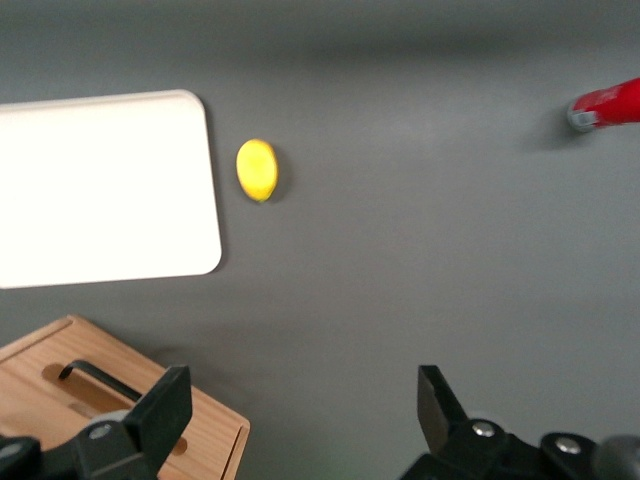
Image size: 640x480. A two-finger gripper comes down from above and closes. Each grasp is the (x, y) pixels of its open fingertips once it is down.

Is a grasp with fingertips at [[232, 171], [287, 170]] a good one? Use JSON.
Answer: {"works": true}

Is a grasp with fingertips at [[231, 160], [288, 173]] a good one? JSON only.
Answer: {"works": true}

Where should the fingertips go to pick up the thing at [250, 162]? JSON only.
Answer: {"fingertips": [[234, 170], [286, 171]]}

